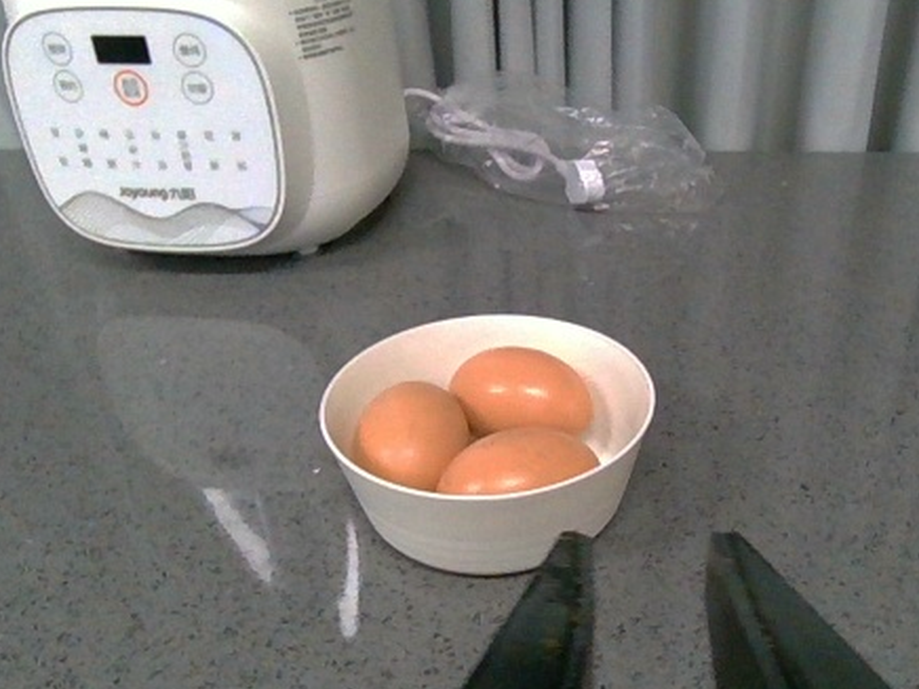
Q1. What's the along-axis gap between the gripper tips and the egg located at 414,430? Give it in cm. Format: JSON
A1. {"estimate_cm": 16.4}

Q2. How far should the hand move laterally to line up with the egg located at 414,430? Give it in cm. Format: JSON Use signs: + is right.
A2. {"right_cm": -6.0}

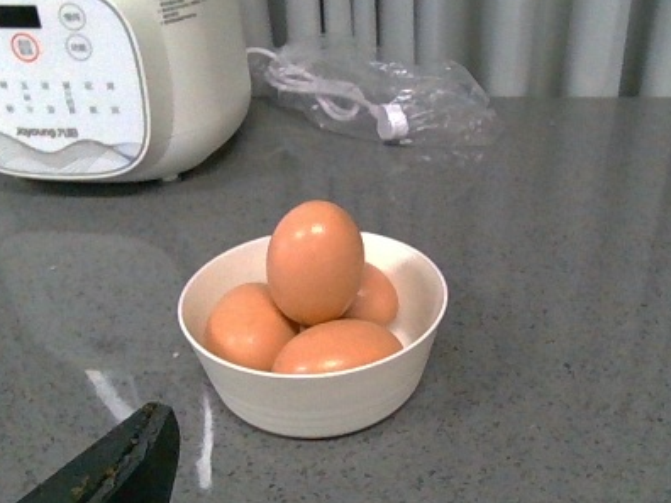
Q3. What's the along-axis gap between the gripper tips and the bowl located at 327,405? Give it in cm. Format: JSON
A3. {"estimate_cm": 12.7}

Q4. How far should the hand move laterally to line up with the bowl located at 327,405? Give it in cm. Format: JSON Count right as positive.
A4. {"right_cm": -3.0}

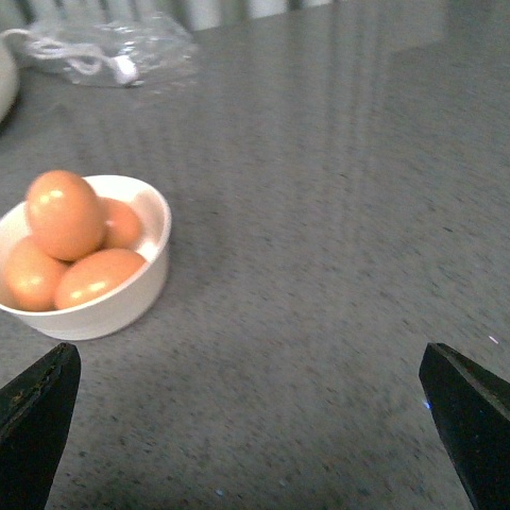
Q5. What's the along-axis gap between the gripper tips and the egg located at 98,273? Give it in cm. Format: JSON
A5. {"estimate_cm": 12.2}

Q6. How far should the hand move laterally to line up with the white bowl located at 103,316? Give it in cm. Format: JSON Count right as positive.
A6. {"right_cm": -6.4}

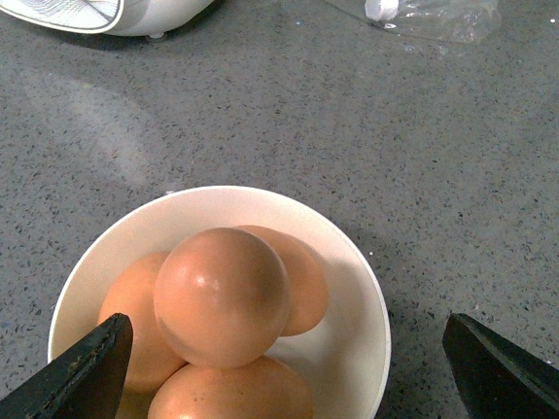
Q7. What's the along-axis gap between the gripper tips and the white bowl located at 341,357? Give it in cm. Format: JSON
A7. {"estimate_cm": 3.1}

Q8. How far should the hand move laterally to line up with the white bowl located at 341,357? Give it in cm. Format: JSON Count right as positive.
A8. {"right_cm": 2.8}

